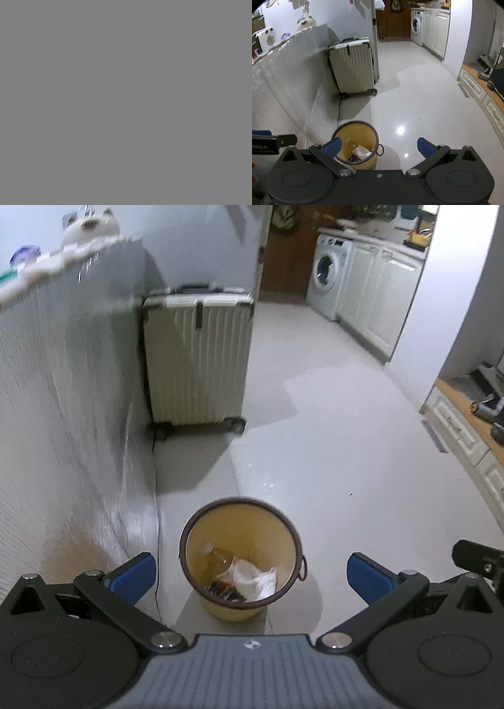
The paper at (363, 151) is at a depth of 25.8 inches.
Seen from the camera, point (311, 47) lies at a depth of 20.9 inches.
The distance between the lens and point (392, 37) is 107.6 inches.
